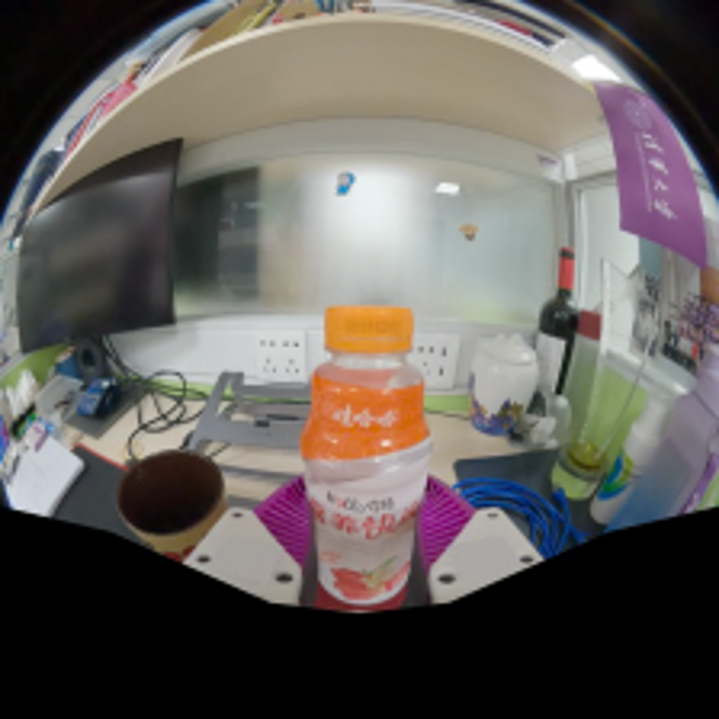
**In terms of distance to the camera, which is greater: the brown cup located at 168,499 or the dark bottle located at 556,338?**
the dark bottle

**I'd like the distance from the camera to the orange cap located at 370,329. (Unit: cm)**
9.4 cm

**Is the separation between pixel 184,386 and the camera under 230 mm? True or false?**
false

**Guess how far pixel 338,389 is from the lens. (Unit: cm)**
9.5 cm

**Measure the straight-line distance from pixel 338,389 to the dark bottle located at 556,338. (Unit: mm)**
388 mm

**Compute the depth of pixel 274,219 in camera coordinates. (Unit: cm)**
39.0 cm

